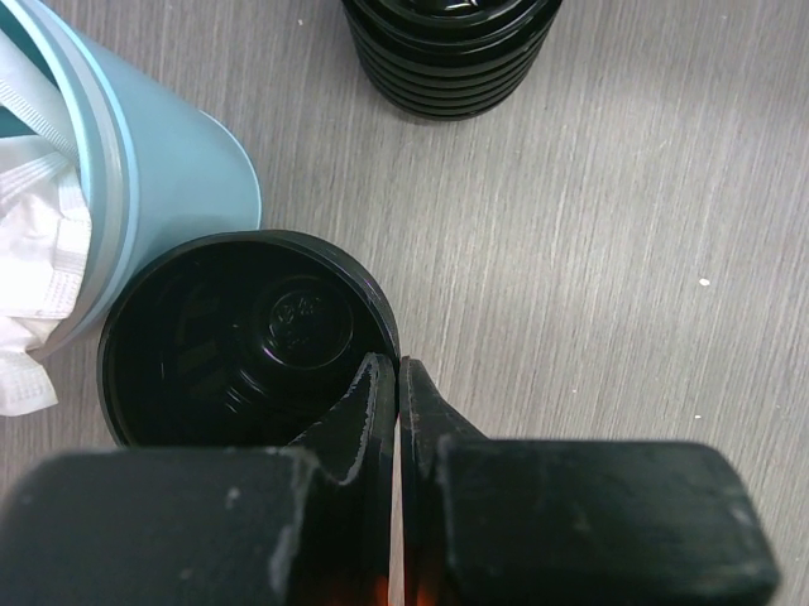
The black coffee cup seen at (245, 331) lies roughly 8.5 cm from the fingertips.
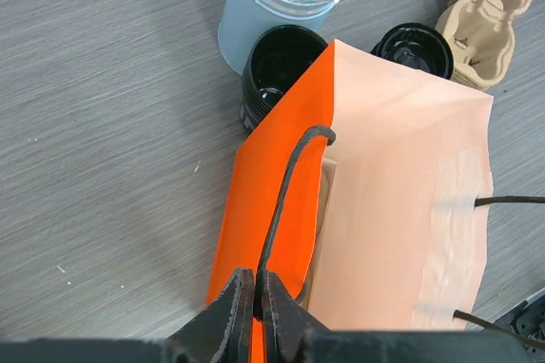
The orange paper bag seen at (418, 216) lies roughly 17.7 cm from the fingertips.
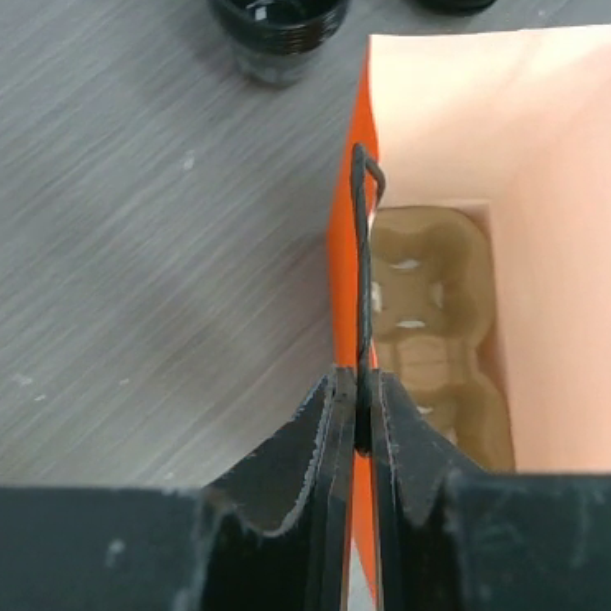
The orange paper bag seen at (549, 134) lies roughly 19.6 cm from the fingertips.
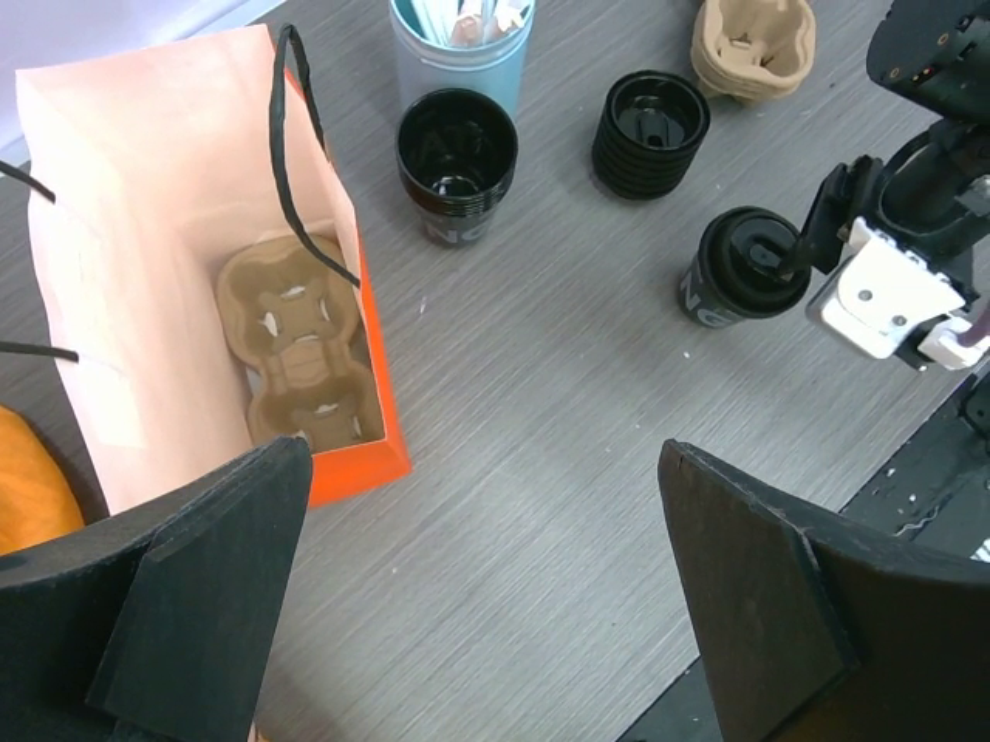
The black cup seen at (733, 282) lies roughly 36.2 cm from the fingertips.
